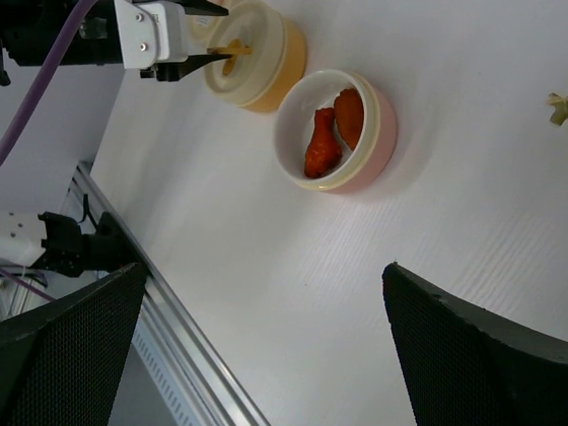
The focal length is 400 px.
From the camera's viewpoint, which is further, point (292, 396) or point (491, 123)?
point (292, 396)

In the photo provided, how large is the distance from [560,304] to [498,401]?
0.255 metres

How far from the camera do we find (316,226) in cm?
42.7

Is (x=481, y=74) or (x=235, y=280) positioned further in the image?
(x=235, y=280)

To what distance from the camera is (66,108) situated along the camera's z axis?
0.807 meters

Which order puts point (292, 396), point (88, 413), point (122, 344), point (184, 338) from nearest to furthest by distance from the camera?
point (88, 413) → point (122, 344) → point (292, 396) → point (184, 338)

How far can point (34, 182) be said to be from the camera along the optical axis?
848mm

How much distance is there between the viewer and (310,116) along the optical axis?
420 mm

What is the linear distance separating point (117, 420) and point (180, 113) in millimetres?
516

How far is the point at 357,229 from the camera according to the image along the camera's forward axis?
1.294 ft

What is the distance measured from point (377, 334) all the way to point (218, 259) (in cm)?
24.1

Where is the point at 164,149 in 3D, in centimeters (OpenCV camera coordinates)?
(-19.6, -10.4, 64.8)

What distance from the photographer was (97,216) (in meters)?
0.774

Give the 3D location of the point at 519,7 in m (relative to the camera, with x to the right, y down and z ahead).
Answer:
(0.188, -0.164, 0.321)

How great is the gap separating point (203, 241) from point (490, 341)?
0.497 metres

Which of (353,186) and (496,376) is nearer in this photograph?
(496,376)

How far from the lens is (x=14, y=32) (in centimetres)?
31.8

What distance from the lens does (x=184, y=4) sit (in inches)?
14.80

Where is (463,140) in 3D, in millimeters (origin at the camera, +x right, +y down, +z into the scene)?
(150, -61, 337)

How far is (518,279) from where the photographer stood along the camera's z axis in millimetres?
299

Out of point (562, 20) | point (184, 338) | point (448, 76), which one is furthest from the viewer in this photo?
point (184, 338)

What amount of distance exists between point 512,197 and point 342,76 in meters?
0.177

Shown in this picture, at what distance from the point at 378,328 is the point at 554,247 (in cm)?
15.5
